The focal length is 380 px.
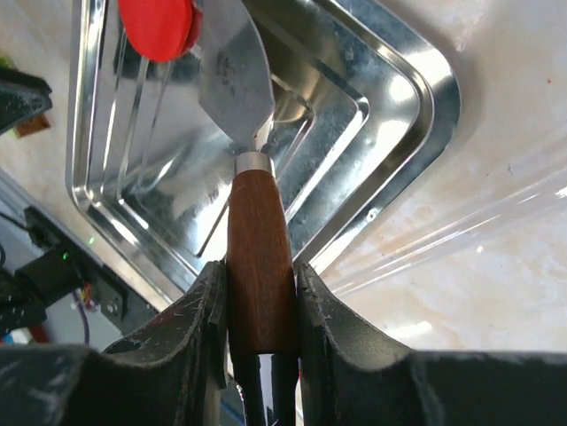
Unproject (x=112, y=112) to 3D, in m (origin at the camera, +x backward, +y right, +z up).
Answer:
(-0.321, -0.145, 0.085)

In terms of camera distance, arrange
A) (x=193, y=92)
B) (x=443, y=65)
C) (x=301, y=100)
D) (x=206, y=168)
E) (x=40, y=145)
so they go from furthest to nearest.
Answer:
(x=40, y=145) → (x=206, y=168) → (x=193, y=92) → (x=301, y=100) → (x=443, y=65)

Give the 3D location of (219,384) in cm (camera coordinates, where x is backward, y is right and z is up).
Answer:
(-9.4, -1.6, -4.3)

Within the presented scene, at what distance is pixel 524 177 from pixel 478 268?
5.8 centimetres

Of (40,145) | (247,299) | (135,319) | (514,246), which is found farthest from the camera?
(135,319)

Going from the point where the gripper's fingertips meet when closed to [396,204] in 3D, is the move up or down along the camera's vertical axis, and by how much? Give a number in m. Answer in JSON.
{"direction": "up", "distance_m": 0.026}

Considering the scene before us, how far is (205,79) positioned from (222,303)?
163mm

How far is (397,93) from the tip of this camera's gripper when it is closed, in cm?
11.0

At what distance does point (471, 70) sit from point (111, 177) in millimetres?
326

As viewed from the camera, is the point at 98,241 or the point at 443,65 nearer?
the point at 443,65

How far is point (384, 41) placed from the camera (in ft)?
0.58

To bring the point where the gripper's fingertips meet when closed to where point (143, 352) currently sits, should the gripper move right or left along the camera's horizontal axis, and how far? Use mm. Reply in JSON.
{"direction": "left", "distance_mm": 18}

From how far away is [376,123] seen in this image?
0.669 feet

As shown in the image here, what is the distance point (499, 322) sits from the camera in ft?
0.72

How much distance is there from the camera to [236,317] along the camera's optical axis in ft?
0.40

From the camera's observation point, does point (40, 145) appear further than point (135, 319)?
No

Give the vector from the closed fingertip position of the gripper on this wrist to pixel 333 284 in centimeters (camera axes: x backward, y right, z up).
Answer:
(-12.9, 4.3, -3.0)

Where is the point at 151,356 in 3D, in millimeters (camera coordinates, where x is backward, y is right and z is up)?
(-64, -22, -24)

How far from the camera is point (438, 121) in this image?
185 mm

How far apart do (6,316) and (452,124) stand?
48.3 centimetres

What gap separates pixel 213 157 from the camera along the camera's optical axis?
281 mm

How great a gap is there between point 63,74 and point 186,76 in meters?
0.15

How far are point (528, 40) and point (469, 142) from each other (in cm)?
4.7

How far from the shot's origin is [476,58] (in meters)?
0.17

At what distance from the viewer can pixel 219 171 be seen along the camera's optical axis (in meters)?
0.28

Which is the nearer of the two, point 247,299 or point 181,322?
point 181,322

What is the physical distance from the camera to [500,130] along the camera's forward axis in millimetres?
174
